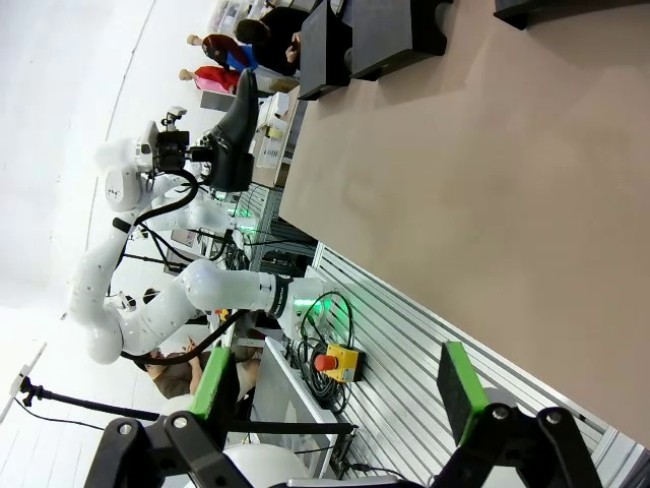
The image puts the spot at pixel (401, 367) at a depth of 70 cm.
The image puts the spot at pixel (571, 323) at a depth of 27 cm.
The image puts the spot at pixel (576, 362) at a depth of 26 cm.
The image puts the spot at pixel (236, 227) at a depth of 234 cm.
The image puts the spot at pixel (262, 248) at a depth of 215 cm.
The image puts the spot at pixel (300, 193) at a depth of 103 cm.
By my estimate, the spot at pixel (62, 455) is 194 cm from the camera.
